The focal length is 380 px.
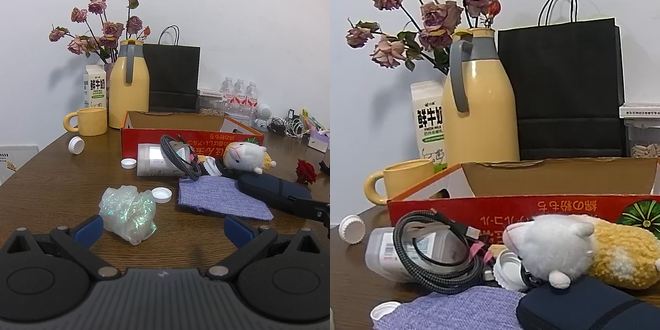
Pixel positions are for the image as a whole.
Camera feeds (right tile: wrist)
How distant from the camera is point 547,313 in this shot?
230 millimetres

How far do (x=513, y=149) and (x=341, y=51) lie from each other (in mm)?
735

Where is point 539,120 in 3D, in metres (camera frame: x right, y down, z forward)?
(0.087, -0.090, 0.770)

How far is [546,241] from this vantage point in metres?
0.25

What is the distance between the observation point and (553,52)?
739mm

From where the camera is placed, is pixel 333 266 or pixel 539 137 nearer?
pixel 333 266

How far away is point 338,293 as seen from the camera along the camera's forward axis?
0.37 meters

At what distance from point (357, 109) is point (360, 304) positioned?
873 mm

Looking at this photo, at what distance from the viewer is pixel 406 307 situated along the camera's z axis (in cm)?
28.2

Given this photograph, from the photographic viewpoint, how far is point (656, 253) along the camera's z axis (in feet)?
0.90

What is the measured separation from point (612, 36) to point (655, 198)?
437mm

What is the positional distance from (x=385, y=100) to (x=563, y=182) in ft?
2.19

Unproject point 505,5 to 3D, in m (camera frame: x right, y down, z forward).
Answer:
(0.011, -0.389, 0.864)

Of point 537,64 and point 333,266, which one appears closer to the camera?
point 333,266

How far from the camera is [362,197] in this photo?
45.73 inches

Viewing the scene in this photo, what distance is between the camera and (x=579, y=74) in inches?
28.28

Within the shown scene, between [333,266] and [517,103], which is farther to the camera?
[517,103]
